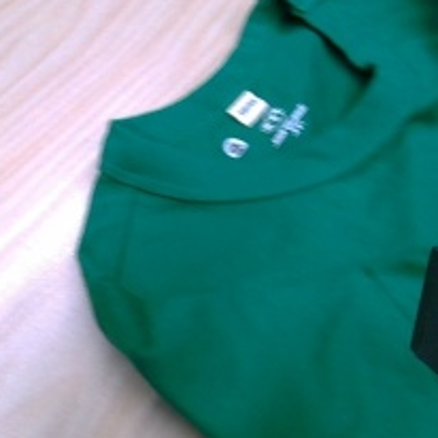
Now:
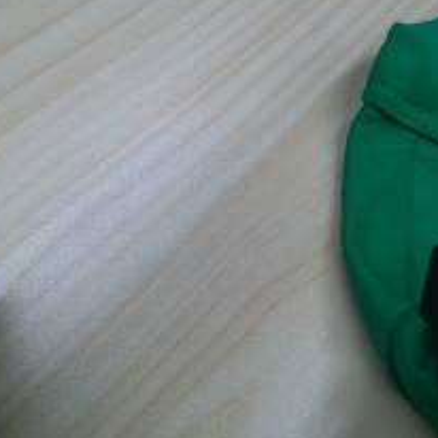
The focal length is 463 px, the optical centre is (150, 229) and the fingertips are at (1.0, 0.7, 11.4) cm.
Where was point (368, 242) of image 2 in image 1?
[94, 263]
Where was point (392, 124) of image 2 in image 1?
[117, 183]
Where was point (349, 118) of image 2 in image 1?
[95, 182]
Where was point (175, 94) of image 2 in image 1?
out of view
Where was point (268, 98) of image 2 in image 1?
[49, 175]
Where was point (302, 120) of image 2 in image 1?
[69, 187]
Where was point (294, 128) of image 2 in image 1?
[62, 194]
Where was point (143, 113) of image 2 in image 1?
out of view
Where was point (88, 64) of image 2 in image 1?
out of view
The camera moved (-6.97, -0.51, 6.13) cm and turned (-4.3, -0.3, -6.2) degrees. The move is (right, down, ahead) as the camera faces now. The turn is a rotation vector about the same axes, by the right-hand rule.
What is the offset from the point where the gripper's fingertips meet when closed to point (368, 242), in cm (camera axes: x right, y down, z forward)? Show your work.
Match in image 1: (94, 263)
Lens distortion: small
Corrected for the turn = (94, 263) rotated by (4.3, 0.3, 6.2) degrees = (95, 222)
Parallax in x = 95 - 368 = -273 px
Pixels from centre = 95 - 150 = -55 px
Depth = (focal length * move right - pixels from centre * move ahead) / parallax = (463 * (-6.97) - (-55) * 6.13) / (-273) = (-3227.11 - (-337.15)) / (-273) = -2889.96 / (-273) = 10.6 cm
Right of the camera = (x - centre x) * depth / focal length = (368 - 150) * 10.6 / 463 = 5.0 cm
Down from the camera = (y - centre y) * depth / focal length = (242 - 229) * 10.6 / 463 = 0.3 cm
Offset = (right, down, depth) - fingertips = (5.0, 0.3, 10.6) - (1.0, 0.7, 11.4) = (4.0, -0.4, -0.8) cm
Would closing now pinch that exact spot? maybe
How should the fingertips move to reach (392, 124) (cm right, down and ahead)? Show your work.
Match in image 1: (117, 183)
Lens distortion: small
Corrected for the turn = (117, 183) rotated by (4.3, 0.3, 6.2) degrees = (126, 144)
Parallax in x = 126 - 392 = -266 px
Pixels from centre = 126 - 150 = -24 px
Depth = (focal length * move right - pixels from centre * move ahead) / parallax = (463 * (-6.97) - (-24) * 6.13) / (-266) = (-3227.11 - (-147.12)) / (-266) = -3079.99 / (-266) = 11.6 cm
Right of the camera = (x - centre x) * depth / focal length = (392 - 150) * 11.6 / 463 = 6.1 cm
Down from the camera = (y - centre y) * depth / focal length = (124 - 229) * 11.6 / 463 = -2.6 cm
Offset = (right, down, depth) - fingertips = (6.1, -2.6, 11.6) - (1.0, 0.7, 11.4) = (5.1, -3.3, 0.2) cm
Would closing now pinch that exact spot? no
